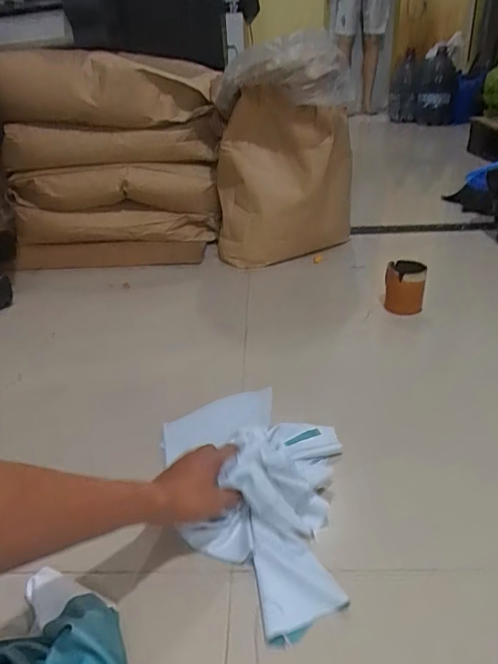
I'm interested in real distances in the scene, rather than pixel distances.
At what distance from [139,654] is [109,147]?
1.240 metres

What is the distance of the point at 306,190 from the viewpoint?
1300mm

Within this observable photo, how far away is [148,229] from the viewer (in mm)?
1542

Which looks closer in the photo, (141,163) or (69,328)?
(69,328)

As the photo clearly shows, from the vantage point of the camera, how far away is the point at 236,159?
51.54 inches

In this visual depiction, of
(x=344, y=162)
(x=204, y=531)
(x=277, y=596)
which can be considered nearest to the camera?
(x=277, y=596)

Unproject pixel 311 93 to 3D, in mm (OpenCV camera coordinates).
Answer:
(137, -527, 1153)

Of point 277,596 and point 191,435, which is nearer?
point 277,596

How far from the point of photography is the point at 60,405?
3.440ft

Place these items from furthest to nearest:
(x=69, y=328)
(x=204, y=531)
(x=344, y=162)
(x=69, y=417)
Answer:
(x=344, y=162), (x=69, y=328), (x=69, y=417), (x=204, y=531)

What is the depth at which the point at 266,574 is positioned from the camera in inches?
23.23

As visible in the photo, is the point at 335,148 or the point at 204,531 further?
the point at 335,148

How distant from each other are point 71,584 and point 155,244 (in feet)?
3.703

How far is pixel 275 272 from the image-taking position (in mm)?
1362

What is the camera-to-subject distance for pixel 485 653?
570mm

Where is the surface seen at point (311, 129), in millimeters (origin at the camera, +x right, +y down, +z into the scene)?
(146, -477, 1234)

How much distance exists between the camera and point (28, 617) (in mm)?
573

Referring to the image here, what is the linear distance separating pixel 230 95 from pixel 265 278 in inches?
17.28

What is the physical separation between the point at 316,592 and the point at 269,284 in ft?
2.703

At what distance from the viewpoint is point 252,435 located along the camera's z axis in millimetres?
732

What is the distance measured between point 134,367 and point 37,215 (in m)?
0.724

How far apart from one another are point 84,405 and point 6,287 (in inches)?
15.48

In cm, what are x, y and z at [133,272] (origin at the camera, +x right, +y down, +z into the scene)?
(-31.3, -16.3, 141.7)
